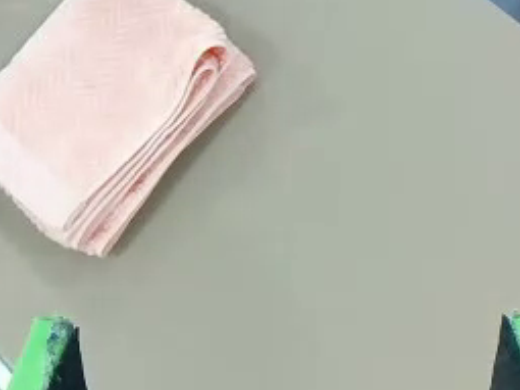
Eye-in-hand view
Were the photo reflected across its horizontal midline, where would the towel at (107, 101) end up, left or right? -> Left
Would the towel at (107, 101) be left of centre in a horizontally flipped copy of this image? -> No
